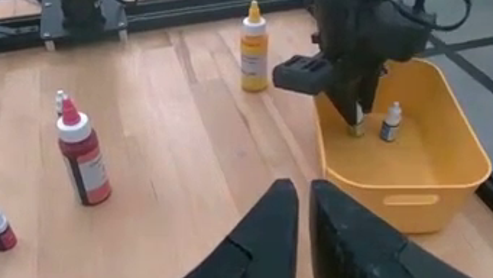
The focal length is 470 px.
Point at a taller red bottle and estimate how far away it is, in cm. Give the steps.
Pixel: (78, 144)
Edge pixels: (65, 156), (98, 145)
Apparent span = sqrt((98 - 65)**2 + (156 - 145)**2) = 35 px
Physical span ~ 3.1 cm
Distance = focal length * physical span / apparent span = 470 * 3.1 / 35 = 41.6 cm
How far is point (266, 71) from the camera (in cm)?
61.9
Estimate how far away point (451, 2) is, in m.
2.733
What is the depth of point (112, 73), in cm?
66.0
